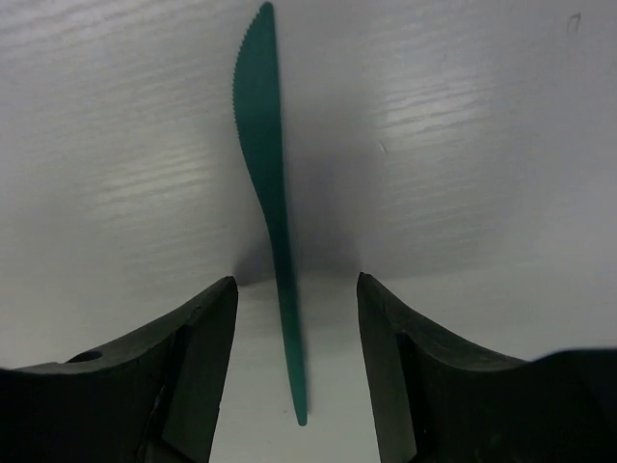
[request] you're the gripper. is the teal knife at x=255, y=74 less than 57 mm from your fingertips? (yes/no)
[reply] No.
